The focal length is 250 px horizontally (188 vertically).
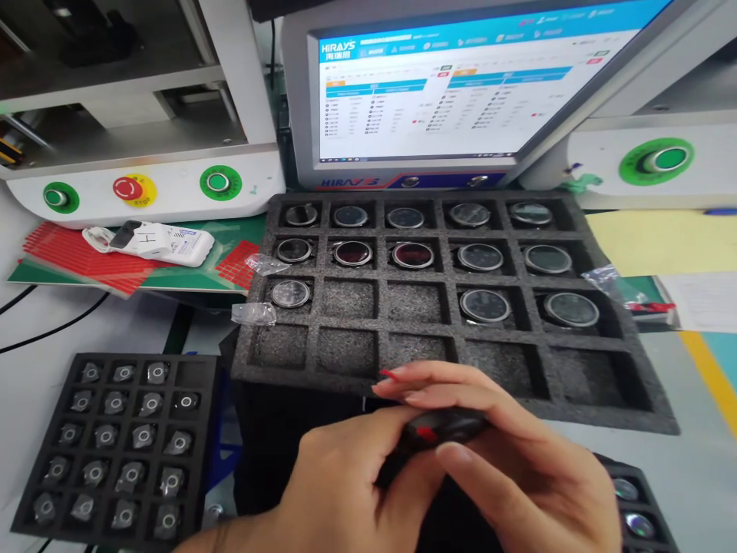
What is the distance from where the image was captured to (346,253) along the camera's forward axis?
301 millimetres

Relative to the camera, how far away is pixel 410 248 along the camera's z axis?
0.318 metres

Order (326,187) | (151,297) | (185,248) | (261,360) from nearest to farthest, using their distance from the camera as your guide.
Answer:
(261,360) < (185,248) < (326,187) < (151,297)

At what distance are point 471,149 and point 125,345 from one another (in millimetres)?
906

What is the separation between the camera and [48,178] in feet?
0.876

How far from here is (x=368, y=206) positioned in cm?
34.2

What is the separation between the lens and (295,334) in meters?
0.260

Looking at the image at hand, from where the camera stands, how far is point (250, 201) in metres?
0.309

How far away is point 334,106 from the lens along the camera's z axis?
246 mm

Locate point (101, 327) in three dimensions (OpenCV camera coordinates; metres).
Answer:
(-0.631, 0.167, 0.429)

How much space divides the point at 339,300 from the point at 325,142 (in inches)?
9.55

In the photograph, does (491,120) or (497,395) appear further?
(491,120)

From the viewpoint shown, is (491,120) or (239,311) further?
(491,120)

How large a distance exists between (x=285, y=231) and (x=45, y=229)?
0.441 meters

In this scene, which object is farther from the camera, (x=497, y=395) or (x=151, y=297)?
(x=151, y=297)

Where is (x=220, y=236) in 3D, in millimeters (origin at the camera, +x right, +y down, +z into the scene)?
(-211, -79, 317)

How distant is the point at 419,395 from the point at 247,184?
1.126ft

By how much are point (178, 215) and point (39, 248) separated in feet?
0.874

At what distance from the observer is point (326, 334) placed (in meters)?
0.266

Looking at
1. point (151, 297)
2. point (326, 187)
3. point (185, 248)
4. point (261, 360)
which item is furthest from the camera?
point (151, 297)

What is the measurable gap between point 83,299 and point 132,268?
28.9 centimetres

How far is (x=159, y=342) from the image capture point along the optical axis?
25.50 inches

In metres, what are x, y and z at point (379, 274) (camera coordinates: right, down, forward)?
(0.010, -0.003, 0.291)
